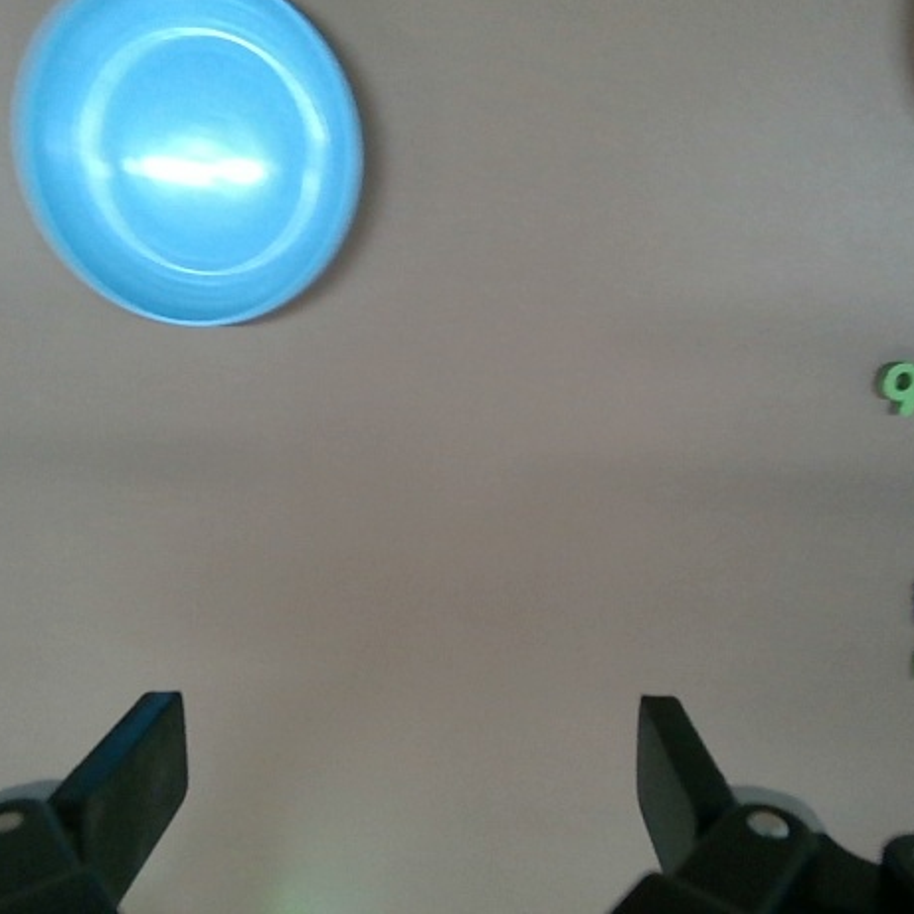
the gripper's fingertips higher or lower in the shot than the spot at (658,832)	Higher
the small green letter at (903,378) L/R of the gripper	Right
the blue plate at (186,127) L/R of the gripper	Left
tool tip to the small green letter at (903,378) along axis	32.6 cm
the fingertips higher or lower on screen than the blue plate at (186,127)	Lower
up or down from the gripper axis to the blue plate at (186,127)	Up
